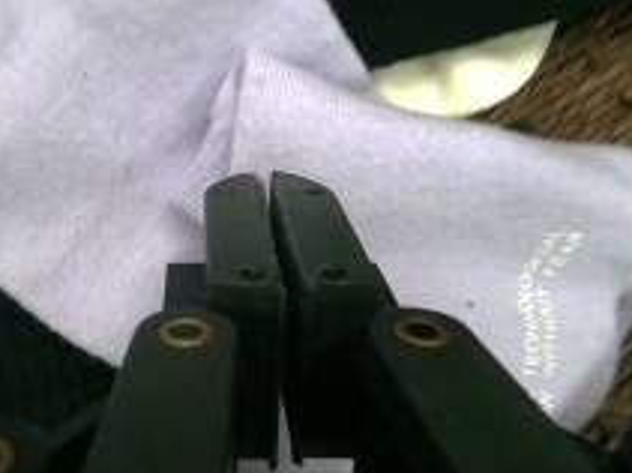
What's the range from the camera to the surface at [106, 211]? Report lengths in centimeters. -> ~9.7 cm
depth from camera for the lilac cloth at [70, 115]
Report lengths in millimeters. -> ~108 mm
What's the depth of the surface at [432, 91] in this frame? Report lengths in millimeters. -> ~144 mm
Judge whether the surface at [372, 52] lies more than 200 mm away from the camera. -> no
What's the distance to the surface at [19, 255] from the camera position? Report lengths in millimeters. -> ~92 mm
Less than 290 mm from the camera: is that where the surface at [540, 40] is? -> yes
